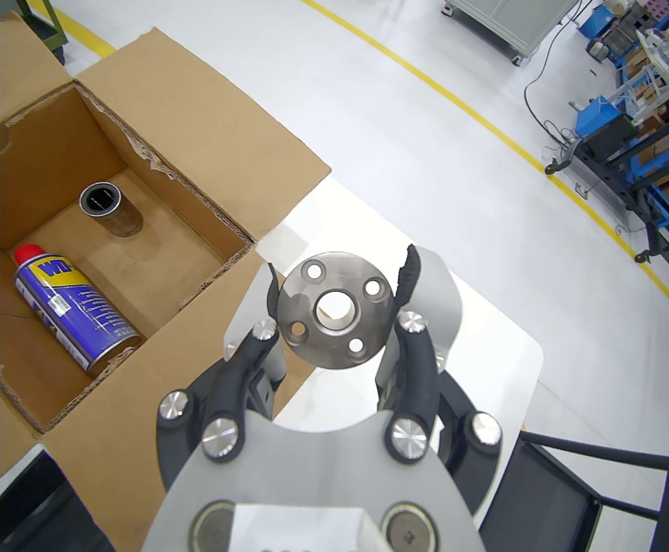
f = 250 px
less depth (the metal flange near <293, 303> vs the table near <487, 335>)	The metal flange
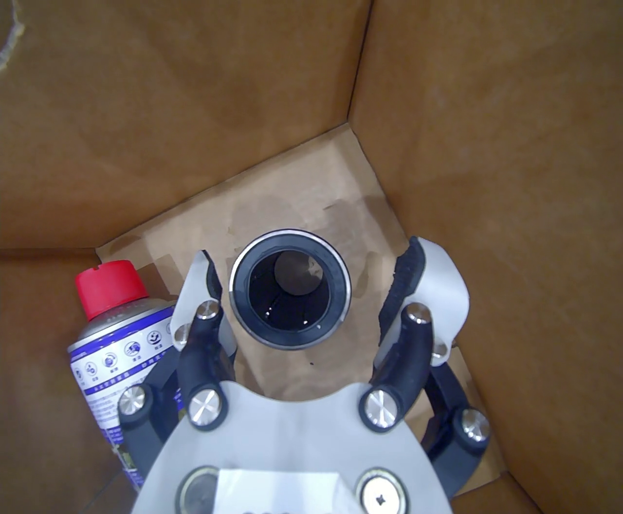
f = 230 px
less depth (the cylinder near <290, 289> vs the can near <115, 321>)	The can
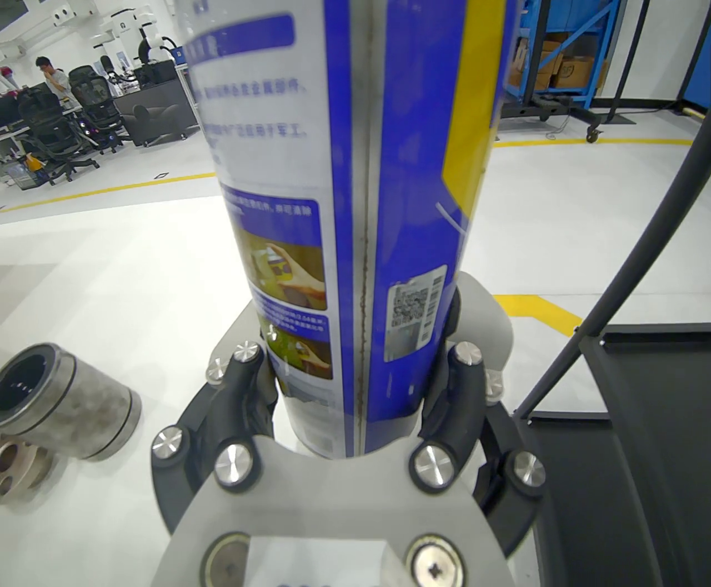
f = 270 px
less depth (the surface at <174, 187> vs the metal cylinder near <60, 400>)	The metal cylinder near <60, 400>
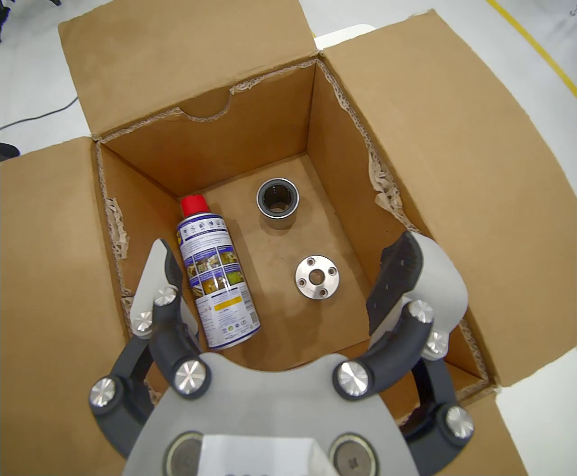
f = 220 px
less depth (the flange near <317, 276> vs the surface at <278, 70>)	The surface at <278, 70>
